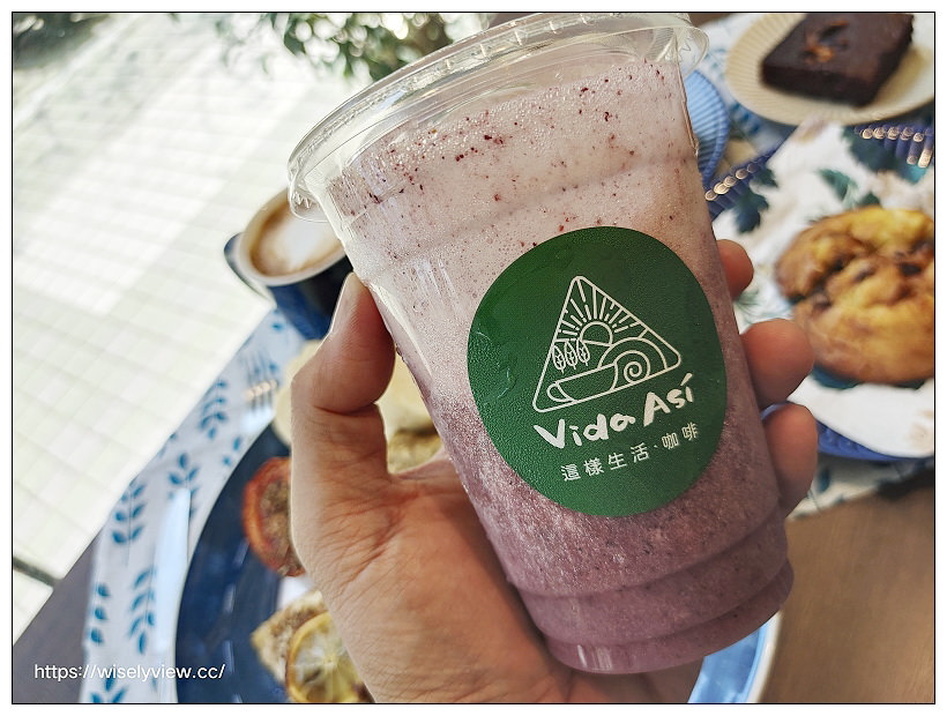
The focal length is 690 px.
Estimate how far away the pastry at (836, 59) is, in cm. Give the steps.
Edge pixels: (762, 58), (904, 57)
True size: about 8.9 cm
Size in the image = sqrt((904 - 762)^2 + (58 - 57)^2) = 142 px
Depth = focal length * true size / size in the image = 690 * 8.9 / 142 = 43.2 cm
